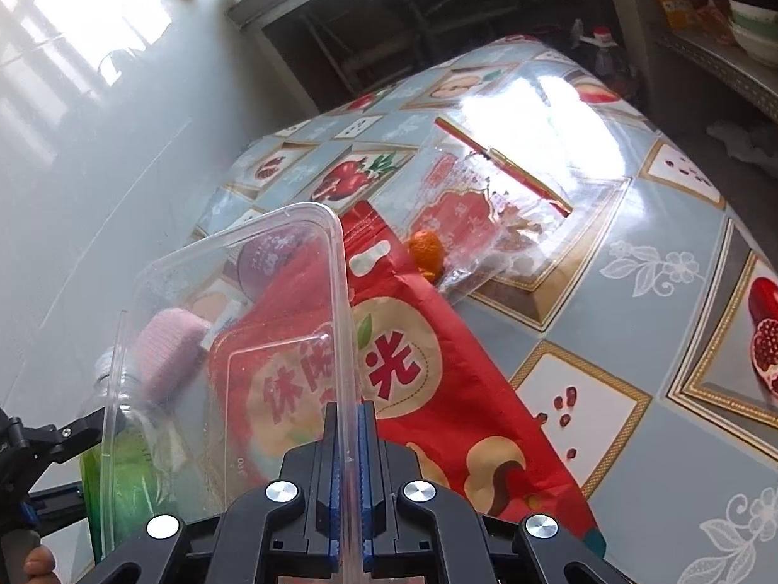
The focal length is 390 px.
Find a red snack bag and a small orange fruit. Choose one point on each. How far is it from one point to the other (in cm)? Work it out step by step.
Red snack bag: pixel (444, 361), depth ≈ 14.6 cm
Small orange fruit: pixel (425, 250), depth ≈ 22.4 cm
Offset across the image ≈ 5.8 cm
Depth offset = 22.4 − 14.6 = 7.8 cm
Straight-line distance = √(offset across the image² + depth offset²) = √(5.8² + 7.8²) = 9.7 cm
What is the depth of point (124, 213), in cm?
45.8
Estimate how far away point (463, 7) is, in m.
0.944
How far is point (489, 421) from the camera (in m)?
0.131
